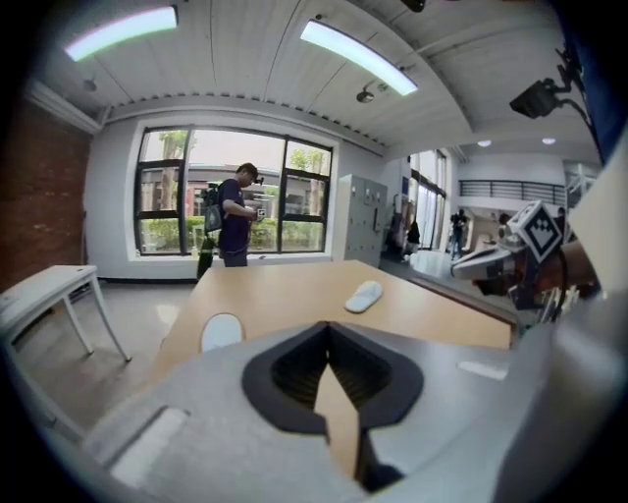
Operator: Report the depth value at pixel (444, 219). (in meters)
Robot: Looking through the camera, pixel (444, 219) is about 5.05 m away.
Operator: Report the depth value at pixel (223, 214). (in meters)
Robot: Looking through the camera, pixel (223, 214) is about 1.12 m away.
Operator: Report the depth value at pixel (316, 162). (in meters)
Robot: Looking through the camera, pixel (316, 162) is about 2.64 m away.
Operator: Report the depth value at pixel (368, 190). (in meters)
Robot: Looking through the camera, pixel (368, 190) is about 2.37 m away.
Operator: Report the depth value at pixel (234, 200). (in meters)
Robot: Looking through the camera, pixel (234, 200) is about 1.06 m away.
Operator: Report the depth value at pixel (412, 161). (in meters)
Robot: Looking through the camera, pixel (412, 161) is about 3.70 m away.
